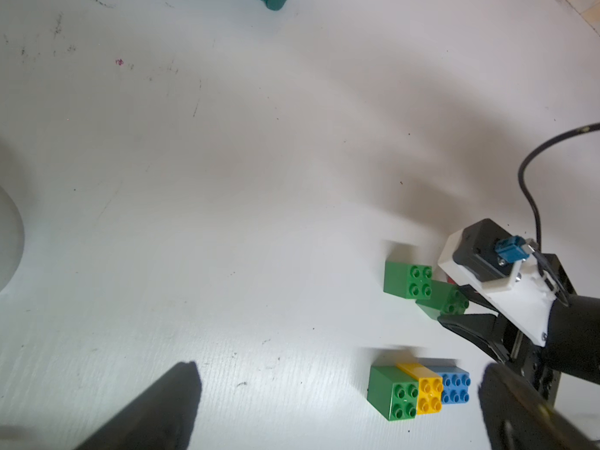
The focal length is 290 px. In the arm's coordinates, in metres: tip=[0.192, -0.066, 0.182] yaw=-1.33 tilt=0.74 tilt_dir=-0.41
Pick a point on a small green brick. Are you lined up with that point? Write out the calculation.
Small green brick: at (406, 276)
Going straight down, the gripper lands at: (243, 296)
Error right in the image ~ 0.148 m
Error up in the image ~ 0.012 m
Image right, in the arm's axes = (cos(yaw), sin(yaw)) = (cos(-1.33), sin(-1.33)) = (0.238, -0.971)
Image up, in the arm's axes = (-sin(yaw), cos(yaw)) = (0.971, 0.238)
Move = error right * image right + error up * image up = 0.148 * (0.238, -0.971) + 0.012 * (0.971, 0.238) = (0.047, -0.141) m
Target = tip + move = (0.192, -0.066) + (0.047, -0.141) = (0.239, -0.207) m
Length of the move = sqrt(0.047**2 + (-0.141)**2) = 0.149 m
Lined up (within 0.02 m)? 0.149 >= 0.02, so no
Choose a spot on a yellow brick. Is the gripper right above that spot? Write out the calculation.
Yellow brick: at (429, 404)
Going straight down, the gripper lands at: (243, 296)
Error right in the image ~ 0.169 m
Error up in the image ~ -0.102 m
Image right, in the arm's axes = (cos(yaw), sin(yaw)) = (cos(-1.33), sin(-1.33)) = (0.238, -0.971)
Image up, in the arm's axes = (-sin(yaw), cos(yaw)) = (0.971, 0.238)
Move = error right * image right + error up * image up = 0.169 * (0.238, -0.971) + (-0.102) * (0.971, 0.238) = (-0.059, -0.188) m
Target = tip + move = (0.192, -0.066) + (-0.059, -0.188) = (0.133, -0.254) m
Length of the move = sqrt((-0.059)**2 + (-0.188)**2) = 0.197 m
Lined up (within 0.02 m)? 0.197 >= 0.02, so no
